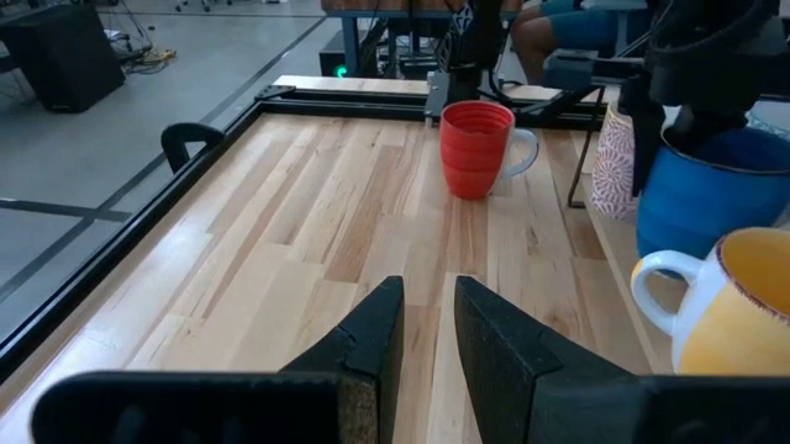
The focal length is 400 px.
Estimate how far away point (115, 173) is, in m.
2.20
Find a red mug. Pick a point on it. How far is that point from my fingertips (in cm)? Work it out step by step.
Where the fingertips would meet: at (434, 295), depth ≈ 11.0 cm
Red mug: at (470, 146), depth ≈ 45.4 cm
Forward = object depth − fingertip depth = 45.4 − 11.0 = 34.4 cm
Right of the fingertips ≈ 7.3 cm
Down from the fingertips ≈ -10.9 cm
Distance = √(forward² + right² + down²) = √(34.4² + 7.3² + (-10.9)²) = 36.8 cm
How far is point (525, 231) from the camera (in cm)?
47.4
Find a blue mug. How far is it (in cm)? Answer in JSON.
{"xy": [717, 191], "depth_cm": 26.4}
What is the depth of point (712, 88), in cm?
22.2
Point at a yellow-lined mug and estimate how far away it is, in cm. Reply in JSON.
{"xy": [728, 327], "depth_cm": 22.1}
